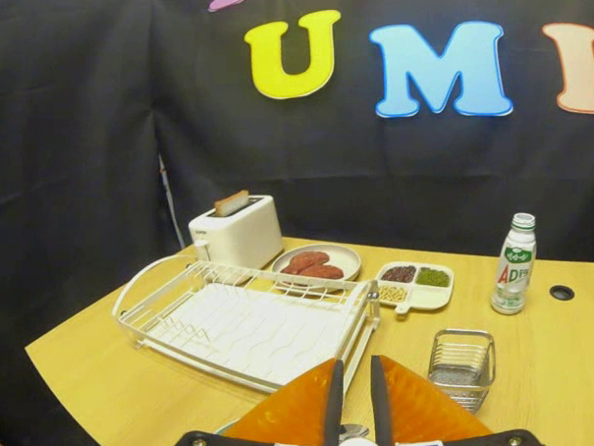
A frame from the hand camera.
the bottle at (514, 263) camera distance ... 0.416 m
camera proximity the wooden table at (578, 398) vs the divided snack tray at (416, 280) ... the wooden table
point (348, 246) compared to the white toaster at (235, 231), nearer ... the white toaster at (235, 231)
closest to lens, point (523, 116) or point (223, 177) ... point (523, 116)
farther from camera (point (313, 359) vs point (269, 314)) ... point (269, 314)
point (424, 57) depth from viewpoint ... 0.651 m
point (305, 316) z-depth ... 0.543 m
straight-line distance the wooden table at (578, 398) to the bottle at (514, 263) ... 0.269 m
